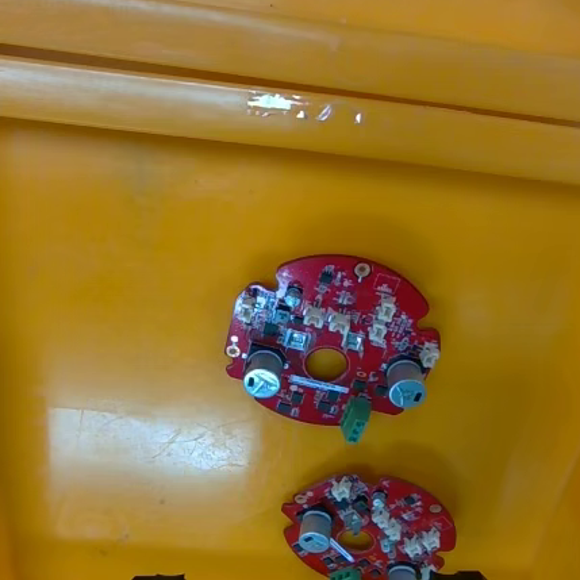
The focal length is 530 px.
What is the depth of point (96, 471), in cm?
27.5
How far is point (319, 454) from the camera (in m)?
0.272
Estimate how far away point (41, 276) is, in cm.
22.8
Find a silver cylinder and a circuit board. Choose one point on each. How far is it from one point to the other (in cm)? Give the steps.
Silver cylinder: pixel (404, 384), depth ≈ 22.5 cm
Circuit board: pixel (371, 315), depth ≈ 22.5 cm
Gap across the image ≈ 3.2 cm
Depth gap = 22.5 − 22.5 = 0.0 cm
Total distance = √(gap across the image² + depth gap²) = √(3.2² + 0.0²) = 3.2 cm
